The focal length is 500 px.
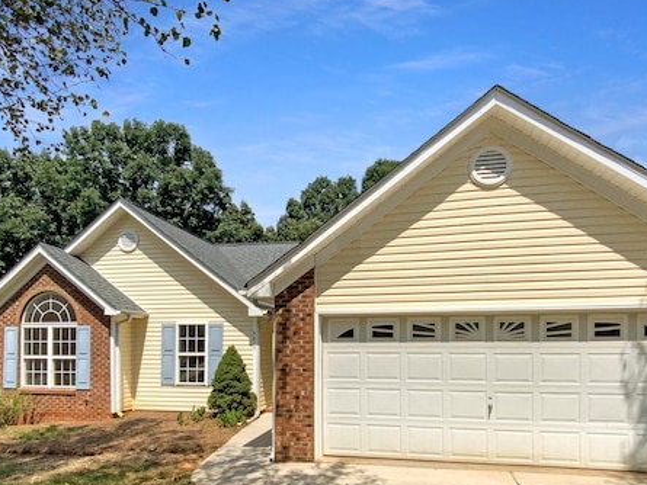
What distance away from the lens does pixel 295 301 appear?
27.4 ft

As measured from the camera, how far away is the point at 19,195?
29.8m

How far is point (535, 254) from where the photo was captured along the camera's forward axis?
754 cm

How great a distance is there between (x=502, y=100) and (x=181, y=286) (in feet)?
33.9

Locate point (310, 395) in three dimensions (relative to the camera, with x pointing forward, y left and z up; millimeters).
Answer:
(8114, 210, -2547)

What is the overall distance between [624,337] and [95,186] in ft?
103

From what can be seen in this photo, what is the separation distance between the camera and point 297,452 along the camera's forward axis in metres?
8.06

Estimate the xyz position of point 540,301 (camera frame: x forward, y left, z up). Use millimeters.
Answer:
(7420, -3318, -904)

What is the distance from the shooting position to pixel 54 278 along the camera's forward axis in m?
14.1

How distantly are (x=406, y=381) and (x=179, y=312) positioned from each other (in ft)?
27.7

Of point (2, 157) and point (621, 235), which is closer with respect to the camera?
point (621, 235)

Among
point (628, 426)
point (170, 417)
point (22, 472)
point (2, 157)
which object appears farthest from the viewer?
point (2, 157)

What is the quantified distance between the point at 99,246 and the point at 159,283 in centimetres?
234

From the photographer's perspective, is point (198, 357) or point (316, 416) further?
point (198, 357)

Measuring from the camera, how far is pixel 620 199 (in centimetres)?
727

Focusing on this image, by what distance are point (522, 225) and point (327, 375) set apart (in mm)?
3986

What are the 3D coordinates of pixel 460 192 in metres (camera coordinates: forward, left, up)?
(7.98, -2.20, 0.79)

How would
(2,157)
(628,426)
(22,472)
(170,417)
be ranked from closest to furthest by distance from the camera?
(628,426)
(22,472)
(170,417)
(2,157)

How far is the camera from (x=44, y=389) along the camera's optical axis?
1375 cm

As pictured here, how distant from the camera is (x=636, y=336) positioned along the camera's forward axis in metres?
7.25

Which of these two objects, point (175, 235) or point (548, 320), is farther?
point (175, 235)

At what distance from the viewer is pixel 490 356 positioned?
775 cm

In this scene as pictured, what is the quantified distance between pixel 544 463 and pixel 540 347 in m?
1.80
